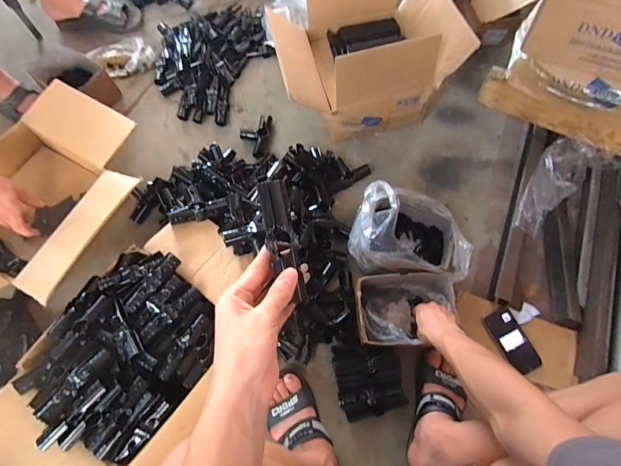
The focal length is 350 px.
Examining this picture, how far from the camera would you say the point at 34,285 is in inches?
26.99

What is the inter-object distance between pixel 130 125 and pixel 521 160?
1.041 meters

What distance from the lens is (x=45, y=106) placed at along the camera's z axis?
34.09 inches

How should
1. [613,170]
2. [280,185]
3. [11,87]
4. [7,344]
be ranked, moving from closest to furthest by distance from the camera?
[280,185] < [7,344] < [613,170] < [11,87]

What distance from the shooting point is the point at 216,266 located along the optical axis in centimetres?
72.7

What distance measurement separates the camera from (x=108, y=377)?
0.603 m

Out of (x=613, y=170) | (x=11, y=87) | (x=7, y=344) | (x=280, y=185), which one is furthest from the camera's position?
(x=11, y=87)

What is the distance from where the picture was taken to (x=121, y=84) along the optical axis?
1.104 metres

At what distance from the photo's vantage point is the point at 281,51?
34.23 inches

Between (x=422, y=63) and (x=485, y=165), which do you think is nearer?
(x=422, y=63)

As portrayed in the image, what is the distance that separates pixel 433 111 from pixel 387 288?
614 mm

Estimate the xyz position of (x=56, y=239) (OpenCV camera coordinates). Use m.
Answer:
(-0.538, 0.014, 0.741)

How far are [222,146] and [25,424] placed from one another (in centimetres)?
74.4

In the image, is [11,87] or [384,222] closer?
[384,222]

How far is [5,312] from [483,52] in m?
1.542

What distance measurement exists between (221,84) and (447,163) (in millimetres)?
706

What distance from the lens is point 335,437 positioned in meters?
0.742

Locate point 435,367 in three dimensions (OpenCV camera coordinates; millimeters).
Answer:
(262, 281, 730)

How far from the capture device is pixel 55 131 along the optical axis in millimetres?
861

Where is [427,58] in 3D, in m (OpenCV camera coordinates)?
(0.288, -0.431, 0.860)

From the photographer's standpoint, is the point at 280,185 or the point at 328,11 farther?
the point at 328,11

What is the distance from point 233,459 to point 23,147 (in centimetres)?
100.0

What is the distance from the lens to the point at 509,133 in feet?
3.345
